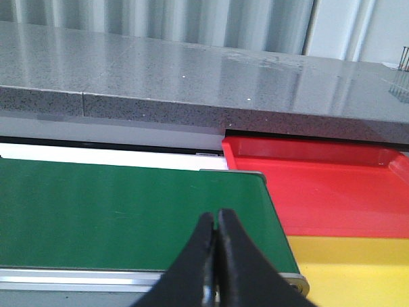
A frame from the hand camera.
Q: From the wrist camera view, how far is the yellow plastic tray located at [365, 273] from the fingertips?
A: 0.309 m
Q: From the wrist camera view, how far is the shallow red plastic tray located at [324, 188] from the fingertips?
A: 0.428 m
